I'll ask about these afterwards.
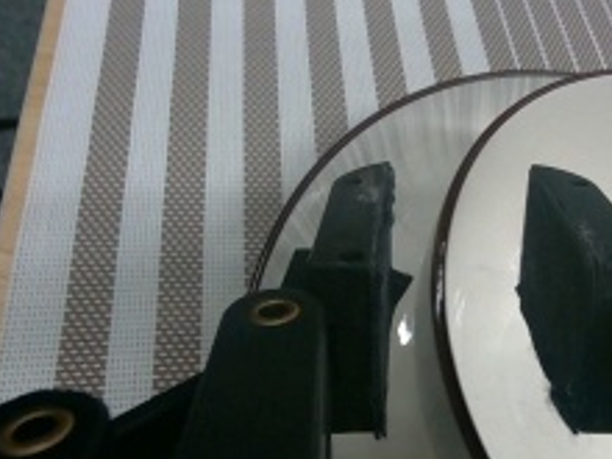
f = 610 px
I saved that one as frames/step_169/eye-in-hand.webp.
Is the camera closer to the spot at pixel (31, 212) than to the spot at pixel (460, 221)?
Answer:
no
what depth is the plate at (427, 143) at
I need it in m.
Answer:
~0.173 meters
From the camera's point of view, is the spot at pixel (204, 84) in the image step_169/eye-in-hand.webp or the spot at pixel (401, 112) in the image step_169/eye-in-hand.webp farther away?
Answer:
the spot at pixel (204, 84) in the image step_169/eye-in-hand.webp
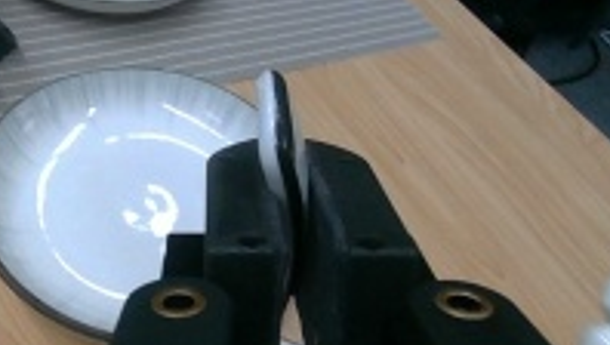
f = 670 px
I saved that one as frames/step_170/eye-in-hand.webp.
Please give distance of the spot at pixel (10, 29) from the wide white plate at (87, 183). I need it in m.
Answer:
~0.156 meters
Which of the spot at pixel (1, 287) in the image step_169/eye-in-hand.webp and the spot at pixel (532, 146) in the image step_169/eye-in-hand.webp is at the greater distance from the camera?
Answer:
the spot at pixel (1, 287) in the image step_169/eye-in-hand.webp
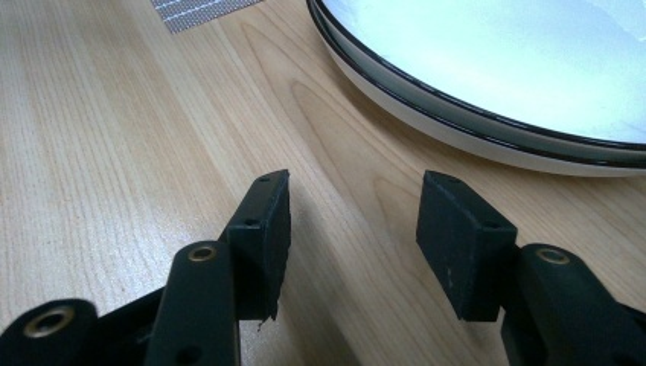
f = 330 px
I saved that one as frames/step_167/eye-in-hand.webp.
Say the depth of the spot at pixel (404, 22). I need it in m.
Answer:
~0.145 meters
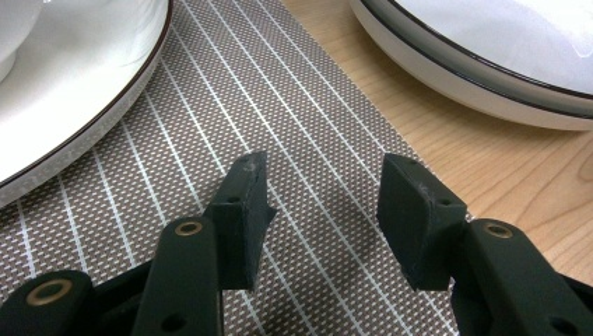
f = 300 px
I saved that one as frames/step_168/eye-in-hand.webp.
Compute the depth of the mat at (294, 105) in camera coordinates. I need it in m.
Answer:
~0.136 meters
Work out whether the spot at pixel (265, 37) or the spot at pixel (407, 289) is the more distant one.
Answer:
the spot at pixel (265, 37)
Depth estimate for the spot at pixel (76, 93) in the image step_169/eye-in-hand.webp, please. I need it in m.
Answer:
~0.202 meters
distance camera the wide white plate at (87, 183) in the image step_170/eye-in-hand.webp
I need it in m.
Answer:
~0.362 meters
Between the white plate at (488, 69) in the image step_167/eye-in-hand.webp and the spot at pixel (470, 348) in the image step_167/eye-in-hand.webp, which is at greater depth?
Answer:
the white plate at (488, 69) in the image step_167/eye-in-hand.webp
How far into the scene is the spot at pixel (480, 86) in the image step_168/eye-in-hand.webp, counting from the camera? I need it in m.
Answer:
~0.111 meters
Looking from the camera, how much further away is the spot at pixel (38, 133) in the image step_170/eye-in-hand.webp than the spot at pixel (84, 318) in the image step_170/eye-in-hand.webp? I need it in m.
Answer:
~0.062 meters
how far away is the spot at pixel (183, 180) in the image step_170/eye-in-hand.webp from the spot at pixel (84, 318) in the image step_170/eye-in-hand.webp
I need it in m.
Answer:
~0.113 meters
